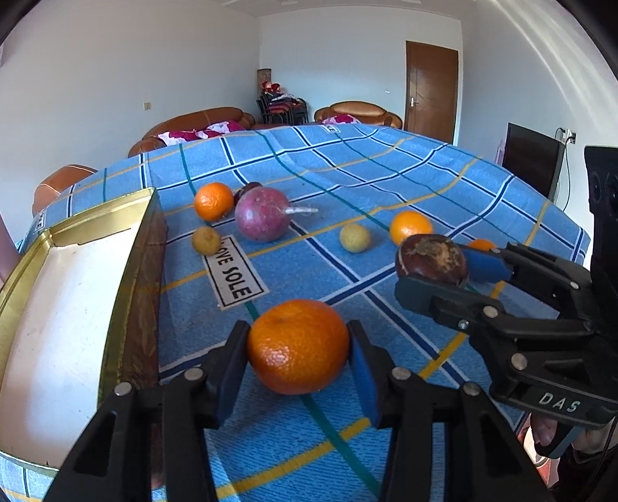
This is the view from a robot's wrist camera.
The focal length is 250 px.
Query: How far back from the lens is the point at (313, 289)?
A) 9.3 centimetres
B) 4.9 centimetres
C) 33.8 centimetres
D) 17.7 centimetres
Result: D
Query: What is the distance between the camera and the point at (445, 190)?
A) 116.5 centimetres
B) 77.4 centimetres
C) 51.4 centimetres
D) 34.1 centimetres
Result: D
Query: Does the point at (385, 101) appear closer to the camera than the point at (406, 442) in this picture?
A) No
B) Yes
Result: A
Query: How far are the point at (259, 68) and the point at (313, 289) from each other?
A) 494.1 centimetres
B) 836.9 centimetres
Result: A
Query: Estimate depth: the point at (259, 68).
A) 120.3 centimetres
B) 208.1 centimetres
C) 69.5 centimetres
D) 360.1 centimetres
Result: D
Query: Estimate the depth separation of the point at (315, 119) relative to the point at (117, 330).
A) 161.2 centimetres
B) 353.8 centimetres
Result: B
